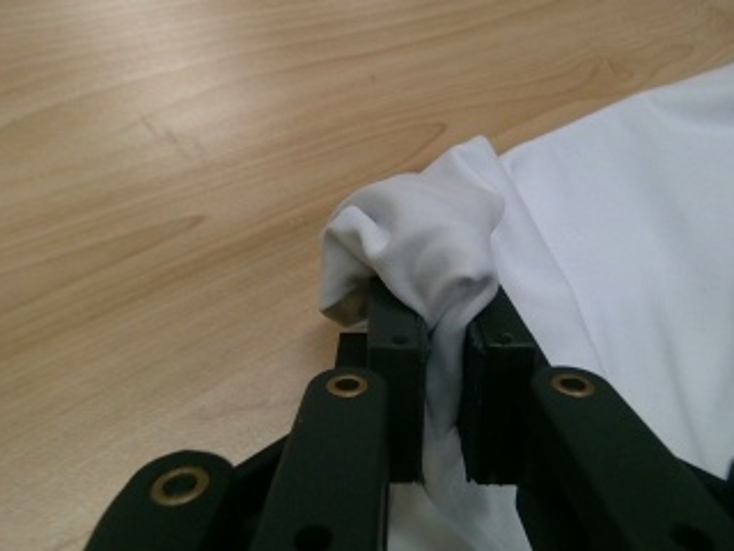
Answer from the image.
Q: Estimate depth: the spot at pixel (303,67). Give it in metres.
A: 0.202 m
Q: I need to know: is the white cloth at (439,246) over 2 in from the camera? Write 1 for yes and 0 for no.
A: 1
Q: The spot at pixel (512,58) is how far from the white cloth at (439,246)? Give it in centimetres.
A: 17.5 cm
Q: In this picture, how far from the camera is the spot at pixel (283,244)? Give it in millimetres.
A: 156 mm
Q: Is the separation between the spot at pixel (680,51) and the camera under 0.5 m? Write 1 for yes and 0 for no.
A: 1
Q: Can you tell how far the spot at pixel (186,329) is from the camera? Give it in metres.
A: 0.138 m
